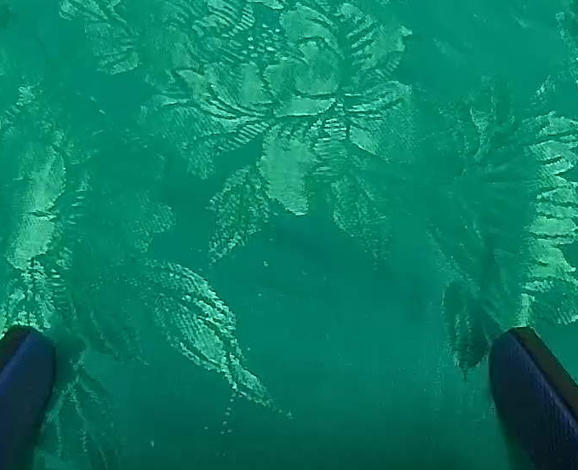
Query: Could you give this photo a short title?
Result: Gripper over floral green cloth
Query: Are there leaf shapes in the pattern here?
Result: Yes, several leaf shapes.
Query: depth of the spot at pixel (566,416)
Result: 76 mm
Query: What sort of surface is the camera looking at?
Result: It is looking at a shiny green fabric with a woven floral pattern.
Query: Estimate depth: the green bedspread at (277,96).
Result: 123 mm
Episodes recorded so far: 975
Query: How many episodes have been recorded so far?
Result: So far, 975 episodes have been recorded.
